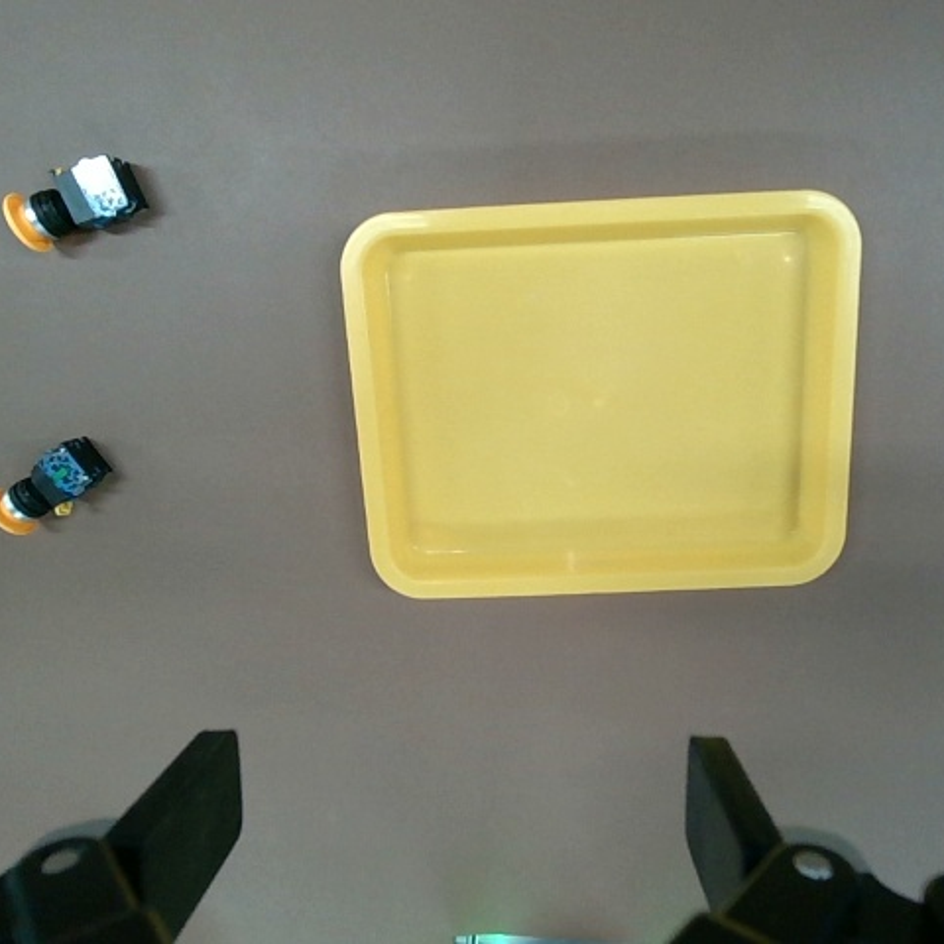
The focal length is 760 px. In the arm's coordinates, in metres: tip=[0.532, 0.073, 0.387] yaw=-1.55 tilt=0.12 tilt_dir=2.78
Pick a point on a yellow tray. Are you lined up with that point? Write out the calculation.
Yellow tray: pixel (602, 388)
Going straight down, the gripper lands at: (525, 436)
Error right in the image ≈ 0.055 m
Error up in the image ≈ 0.035 m
Image right, in the arm's axes = (cos(yaw), sin(yaw)) = (cos(-1.55), sin(-1.55)) = (0.021, -1.000)
Image up, in the arm's axes = (-sin(yaw), cos(yaw)) = (1.000, 0.021)
Move = error right × image right + error up × image up = 0.055 × (0.021, -1.000) + 0.035 × (1.000, 0.021) = (0.036, -0.054) m
Goal = tip + move = (0.532, 0.073) + (0.036, -0.054) = (0.568, 0.019) m
Length of the move = √(0.036² + (-0.054)²) = 0.065 m
Lined up (within 0.02 m)? 0.065 ≥ 0.02, so no
